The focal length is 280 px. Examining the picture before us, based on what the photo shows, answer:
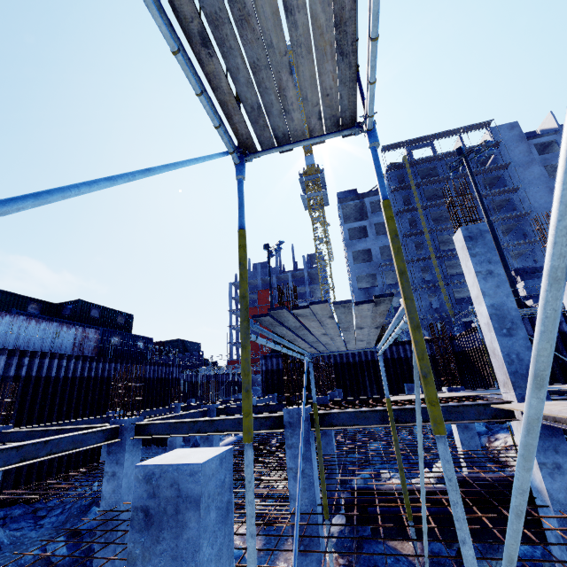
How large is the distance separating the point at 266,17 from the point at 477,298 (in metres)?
7.23

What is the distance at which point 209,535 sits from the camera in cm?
218

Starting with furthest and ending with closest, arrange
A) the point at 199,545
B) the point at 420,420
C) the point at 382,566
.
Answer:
the point at 382,566 → the point at 420,420 → the point at 199,545

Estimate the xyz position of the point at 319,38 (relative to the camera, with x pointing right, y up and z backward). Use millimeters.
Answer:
(291, 1990, -2303)

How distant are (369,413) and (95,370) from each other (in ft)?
59.8

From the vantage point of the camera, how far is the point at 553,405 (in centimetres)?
473

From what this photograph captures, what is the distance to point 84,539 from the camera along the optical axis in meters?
8.71

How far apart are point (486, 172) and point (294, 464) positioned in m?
50.1

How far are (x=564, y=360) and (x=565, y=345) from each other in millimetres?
782

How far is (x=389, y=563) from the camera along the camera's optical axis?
7.60 m

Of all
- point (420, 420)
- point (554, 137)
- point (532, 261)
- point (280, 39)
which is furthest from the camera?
point (554, 137)

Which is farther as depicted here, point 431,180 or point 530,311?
point 431,180

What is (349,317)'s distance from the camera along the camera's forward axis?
10.2ft

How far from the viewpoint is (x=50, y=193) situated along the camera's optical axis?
106 cm

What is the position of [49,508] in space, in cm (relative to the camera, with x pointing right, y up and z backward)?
(-1092, -1047, -1321)

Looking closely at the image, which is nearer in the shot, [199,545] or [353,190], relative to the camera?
[199,545]

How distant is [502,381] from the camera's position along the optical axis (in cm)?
633

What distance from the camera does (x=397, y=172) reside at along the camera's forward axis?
4541 centimetres

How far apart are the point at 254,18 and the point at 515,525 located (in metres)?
3.43

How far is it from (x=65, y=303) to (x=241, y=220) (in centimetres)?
2688

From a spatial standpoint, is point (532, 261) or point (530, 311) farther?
point (532, 261)

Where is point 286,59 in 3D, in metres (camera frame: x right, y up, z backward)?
(0.03, 1.93, -2.45)

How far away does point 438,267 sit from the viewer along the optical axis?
39281mm
